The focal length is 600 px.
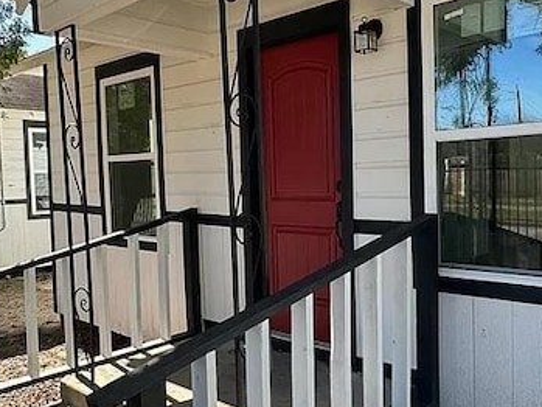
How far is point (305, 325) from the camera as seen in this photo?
2.32 m

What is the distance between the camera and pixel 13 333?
6.52 meters

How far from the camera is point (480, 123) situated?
2.86 metres

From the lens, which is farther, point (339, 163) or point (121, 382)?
point (339, 163)

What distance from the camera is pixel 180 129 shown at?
4.65m

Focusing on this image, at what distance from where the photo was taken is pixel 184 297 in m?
4.67

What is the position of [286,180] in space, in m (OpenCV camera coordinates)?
(0.11, -0.15, 3.95)

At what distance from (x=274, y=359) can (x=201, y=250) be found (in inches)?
45.9

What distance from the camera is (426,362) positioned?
297cm

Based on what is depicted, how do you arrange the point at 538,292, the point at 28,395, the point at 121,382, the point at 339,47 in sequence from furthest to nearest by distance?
1. the point at 28,395
2. the point at 339,47
3. the point at 538,292
4. the point at 121,382

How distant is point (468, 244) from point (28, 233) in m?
9.25

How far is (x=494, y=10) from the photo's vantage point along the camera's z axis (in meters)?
2.79

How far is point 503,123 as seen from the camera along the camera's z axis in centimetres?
277

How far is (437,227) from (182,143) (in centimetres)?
232

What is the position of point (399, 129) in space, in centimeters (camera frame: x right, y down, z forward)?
(69, -40, 317)

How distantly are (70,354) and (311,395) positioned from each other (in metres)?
2.37

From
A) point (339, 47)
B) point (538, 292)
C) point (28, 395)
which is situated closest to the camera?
point (538, 292)

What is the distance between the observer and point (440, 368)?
10.1 feet

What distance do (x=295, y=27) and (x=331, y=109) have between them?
1.87ft

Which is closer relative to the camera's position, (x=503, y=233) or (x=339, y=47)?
(x=503, y=233)

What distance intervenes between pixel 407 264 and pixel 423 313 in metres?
0.28

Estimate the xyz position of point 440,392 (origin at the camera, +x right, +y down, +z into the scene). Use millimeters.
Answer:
(889, 989, 3070)

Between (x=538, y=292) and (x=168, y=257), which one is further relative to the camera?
(x=168, y=257)
